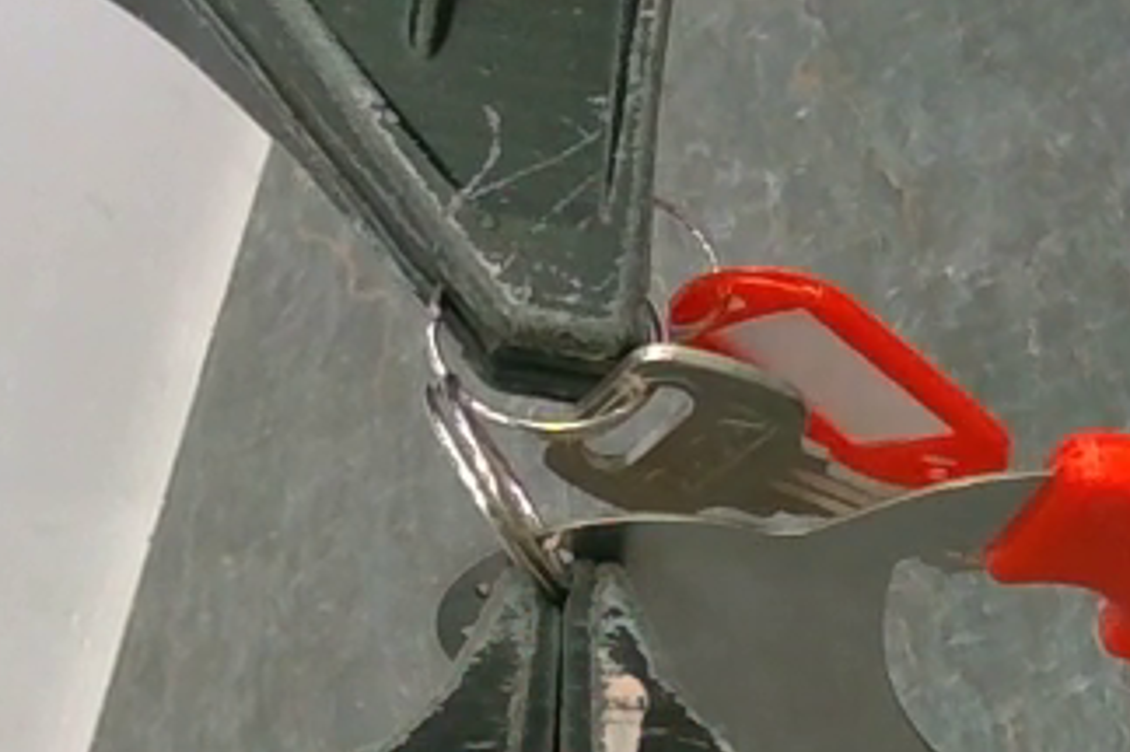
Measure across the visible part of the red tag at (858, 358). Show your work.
Real size ≈ 1.2 cm
Endpoints: (812, 419), (884, 325)
Apparent size = √((884 - 812)² + (419 - 325)²) = 118 px
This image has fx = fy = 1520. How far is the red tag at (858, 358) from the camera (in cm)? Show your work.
Depth = focal length × real size / apparent size = 1520 × 1.2 / 118 = 15.5 cm
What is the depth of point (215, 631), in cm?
77.2
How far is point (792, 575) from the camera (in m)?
0.153
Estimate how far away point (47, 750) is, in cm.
81.8
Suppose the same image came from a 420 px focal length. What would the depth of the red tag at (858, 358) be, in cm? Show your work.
Depth = focal length × real size / apparent size = 420 × 1.2 / 118 = 4.3 cm
